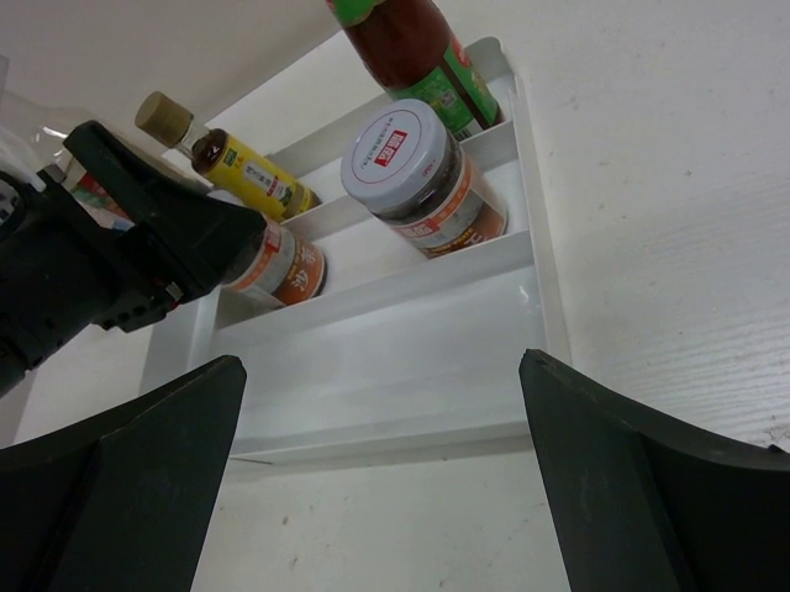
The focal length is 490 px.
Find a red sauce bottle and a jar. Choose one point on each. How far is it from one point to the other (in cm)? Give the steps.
Red sauce bottle: at (407, 46), depth ≈ 26.2 cm
Jar: at (404, 169), depth ≈ 23.9 cm
Offset across the image ≈ 7.4 cm
Depth offset = 26.2 − 23.9 = 2.3 cm
Straight-line distance = √(offset across the image² + depth offset²) = √(7.4² + 2.3²) = 7.7 cm
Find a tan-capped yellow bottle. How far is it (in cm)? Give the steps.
Location: (228, 163)
Edges: (140, 106), (301, 211)
Span in pixels = √((301 − 140)² + (211 − 106)²) = 192 px
Actual span ≈ 13.4 cm
Distance from the camera = focal length × actual span ÷ span in pixels = 490 × 13.4 ÷ 192 = 34.2 cm
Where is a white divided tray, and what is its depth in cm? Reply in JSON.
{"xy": [404, 354], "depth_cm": 31.8}
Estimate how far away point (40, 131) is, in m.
0.336
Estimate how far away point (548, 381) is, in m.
0.121
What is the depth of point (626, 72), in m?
0.300
